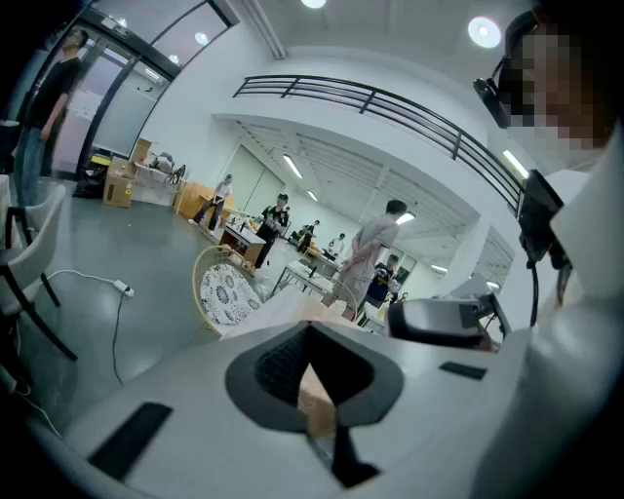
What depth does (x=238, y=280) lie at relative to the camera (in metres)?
0.878

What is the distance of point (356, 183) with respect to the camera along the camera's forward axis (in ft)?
11.845

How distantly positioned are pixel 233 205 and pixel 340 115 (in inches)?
155.34

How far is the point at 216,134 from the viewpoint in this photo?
2.696m

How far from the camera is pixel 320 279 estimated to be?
2.181m

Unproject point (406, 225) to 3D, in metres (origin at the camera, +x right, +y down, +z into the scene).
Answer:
(2.866, -0.714, 3.882)

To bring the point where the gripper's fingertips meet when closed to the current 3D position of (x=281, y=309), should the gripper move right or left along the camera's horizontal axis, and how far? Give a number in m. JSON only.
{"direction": "left", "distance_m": 0.155}

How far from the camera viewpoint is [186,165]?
8.354 feet

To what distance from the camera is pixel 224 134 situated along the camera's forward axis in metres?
2.862

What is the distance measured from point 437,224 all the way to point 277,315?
12.317ft

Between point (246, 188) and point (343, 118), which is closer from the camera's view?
point (343, 118)

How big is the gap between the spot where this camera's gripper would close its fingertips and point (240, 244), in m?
2.541

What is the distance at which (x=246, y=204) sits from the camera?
5.047m

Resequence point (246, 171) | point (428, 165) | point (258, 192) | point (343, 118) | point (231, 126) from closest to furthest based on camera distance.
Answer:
point (428, 165), point (343, 118), point (231, 126), point (246, 171), point (258, 192)

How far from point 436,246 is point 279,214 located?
14.970 feet

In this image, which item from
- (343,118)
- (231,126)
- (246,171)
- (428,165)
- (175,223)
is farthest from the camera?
(246,171)

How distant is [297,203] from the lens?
4991 mm

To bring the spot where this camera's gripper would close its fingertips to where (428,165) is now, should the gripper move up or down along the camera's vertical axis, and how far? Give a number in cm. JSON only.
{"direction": "up", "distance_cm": 113.0}

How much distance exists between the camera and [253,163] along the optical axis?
14.079 ft

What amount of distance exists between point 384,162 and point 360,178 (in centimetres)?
135.1

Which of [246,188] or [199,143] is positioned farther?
[246,188]

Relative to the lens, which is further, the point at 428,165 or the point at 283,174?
the point at 283,174

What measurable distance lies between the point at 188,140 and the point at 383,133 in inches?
150.05

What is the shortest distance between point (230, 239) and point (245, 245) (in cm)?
31.7

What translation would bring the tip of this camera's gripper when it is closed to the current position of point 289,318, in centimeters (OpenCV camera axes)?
(-10.9, 28.8, 57.9)

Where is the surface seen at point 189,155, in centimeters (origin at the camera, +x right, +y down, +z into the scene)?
(-274.1, -216.4, 246.7)

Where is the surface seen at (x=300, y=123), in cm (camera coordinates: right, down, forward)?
(-12.7, -187.2, 178.0)
